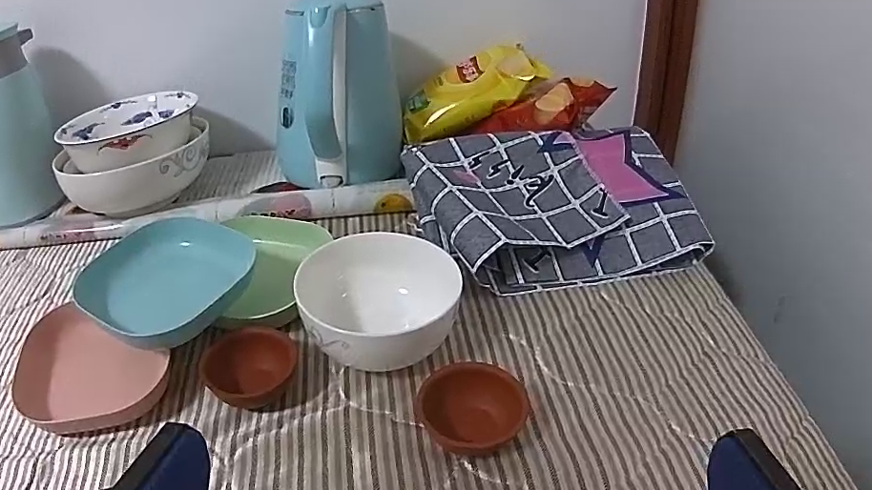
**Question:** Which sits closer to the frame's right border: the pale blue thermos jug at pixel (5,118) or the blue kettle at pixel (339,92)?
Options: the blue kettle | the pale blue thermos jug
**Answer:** the blue kettle

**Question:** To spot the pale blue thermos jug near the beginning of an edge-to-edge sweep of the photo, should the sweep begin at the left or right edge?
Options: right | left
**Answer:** left

